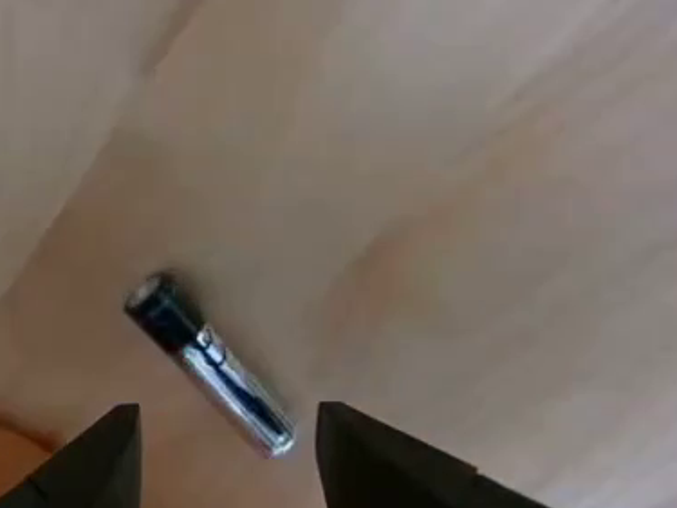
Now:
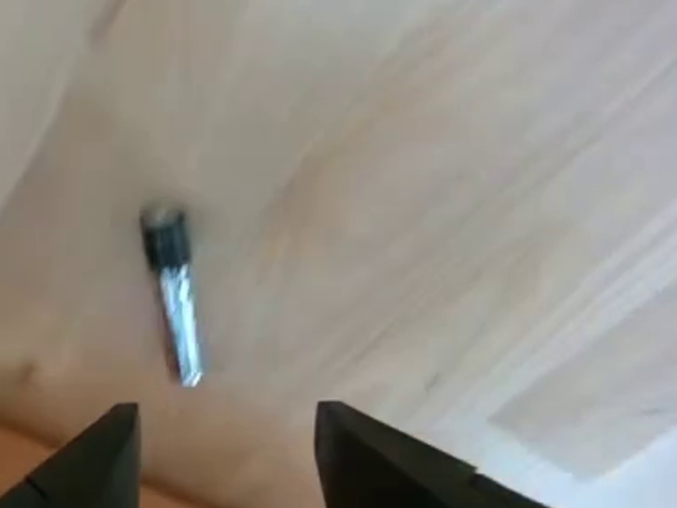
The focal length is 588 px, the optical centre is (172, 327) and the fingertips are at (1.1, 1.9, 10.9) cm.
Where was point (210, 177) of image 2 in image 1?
[269, 240]
